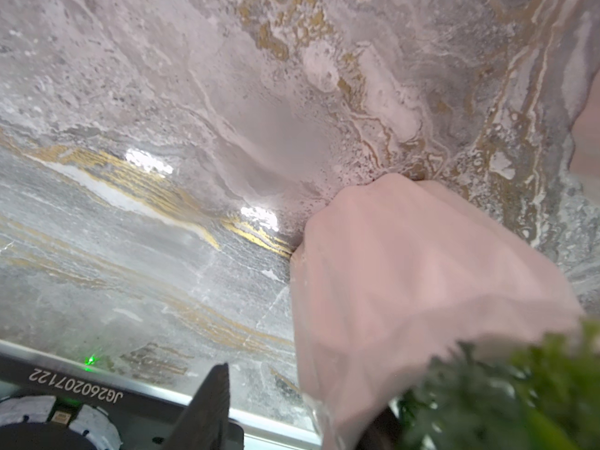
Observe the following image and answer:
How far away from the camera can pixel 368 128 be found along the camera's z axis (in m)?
0.124

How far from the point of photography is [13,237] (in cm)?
12.4

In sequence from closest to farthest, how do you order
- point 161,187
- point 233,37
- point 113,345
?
point 233,37 → point 161,187 → point 113,345

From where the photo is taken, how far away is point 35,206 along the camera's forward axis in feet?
0.391

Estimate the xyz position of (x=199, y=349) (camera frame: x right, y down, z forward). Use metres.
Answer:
(-0.053, 0.061, 0.165)

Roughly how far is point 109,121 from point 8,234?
0.065 metres

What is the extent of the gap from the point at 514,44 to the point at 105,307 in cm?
20.3

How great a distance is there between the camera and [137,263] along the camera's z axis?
0.451ft

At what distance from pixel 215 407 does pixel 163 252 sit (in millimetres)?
76

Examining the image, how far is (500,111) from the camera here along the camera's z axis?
129 millimetres

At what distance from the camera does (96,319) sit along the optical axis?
14.8 centimetres

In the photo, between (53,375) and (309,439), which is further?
(309,439)

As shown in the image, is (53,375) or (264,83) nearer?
(264,83)

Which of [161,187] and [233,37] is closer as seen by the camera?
[233,37]

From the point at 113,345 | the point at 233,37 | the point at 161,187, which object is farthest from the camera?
the point at 113,345

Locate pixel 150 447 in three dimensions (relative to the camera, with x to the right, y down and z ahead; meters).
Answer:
(-0.084, 0.116, 0.179)

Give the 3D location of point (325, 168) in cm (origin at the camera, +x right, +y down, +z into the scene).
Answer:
(1.0, -2.3, 12.9)

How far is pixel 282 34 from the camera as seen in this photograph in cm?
10.4

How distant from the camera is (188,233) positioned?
0.134m

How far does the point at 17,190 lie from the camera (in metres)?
0.116

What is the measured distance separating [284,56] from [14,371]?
0.186 m

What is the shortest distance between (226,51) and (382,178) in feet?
0.253

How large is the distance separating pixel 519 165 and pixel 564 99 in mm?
29
